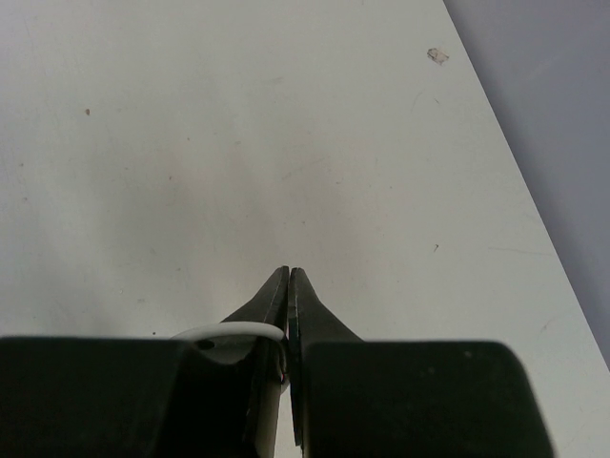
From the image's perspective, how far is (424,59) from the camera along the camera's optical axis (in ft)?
1.64

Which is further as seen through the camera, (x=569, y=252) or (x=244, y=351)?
(x=569, y=252)

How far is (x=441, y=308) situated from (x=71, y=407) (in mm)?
442

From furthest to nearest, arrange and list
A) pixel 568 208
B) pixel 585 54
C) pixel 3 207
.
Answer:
pixel 568 208 > pixel 585 54 > pixel 3 207

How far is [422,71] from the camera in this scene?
1.622ft

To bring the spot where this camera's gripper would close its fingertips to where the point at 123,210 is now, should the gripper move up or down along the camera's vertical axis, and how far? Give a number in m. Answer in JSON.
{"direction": "up", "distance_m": 0.041}

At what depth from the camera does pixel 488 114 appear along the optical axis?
1.664 feet

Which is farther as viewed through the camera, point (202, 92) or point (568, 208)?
point (568, 208)

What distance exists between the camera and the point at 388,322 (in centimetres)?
41.0

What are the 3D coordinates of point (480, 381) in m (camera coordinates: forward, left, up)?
(0.031, -0.015, -0.012)

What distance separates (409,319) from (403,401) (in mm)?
410

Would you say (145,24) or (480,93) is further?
(480,93)

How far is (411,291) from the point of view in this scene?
16.72 inches

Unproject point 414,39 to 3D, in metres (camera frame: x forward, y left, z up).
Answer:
(0.502, -0.148, 0.264)

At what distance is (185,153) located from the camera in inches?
15.50

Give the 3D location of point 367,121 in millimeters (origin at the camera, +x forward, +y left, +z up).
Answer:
(457, -76, 138)

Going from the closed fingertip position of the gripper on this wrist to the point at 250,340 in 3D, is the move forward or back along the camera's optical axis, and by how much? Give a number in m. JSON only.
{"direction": "back", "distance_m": 0.072}

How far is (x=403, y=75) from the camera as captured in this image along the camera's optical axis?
485 mm

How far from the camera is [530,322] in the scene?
45.5 centimetres

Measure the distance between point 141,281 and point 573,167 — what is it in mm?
505

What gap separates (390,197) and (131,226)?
0.28 metres

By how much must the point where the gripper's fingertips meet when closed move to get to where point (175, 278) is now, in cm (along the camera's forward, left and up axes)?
(21.7, 12.1, -2.6)

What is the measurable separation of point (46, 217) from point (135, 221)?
8.0 centimetres

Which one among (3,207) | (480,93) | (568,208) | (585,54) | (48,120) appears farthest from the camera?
(480,93)

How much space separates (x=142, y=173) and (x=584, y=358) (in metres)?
0.57

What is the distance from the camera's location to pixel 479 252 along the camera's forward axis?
45.8cm

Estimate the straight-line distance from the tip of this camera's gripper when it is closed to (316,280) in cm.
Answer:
25.4
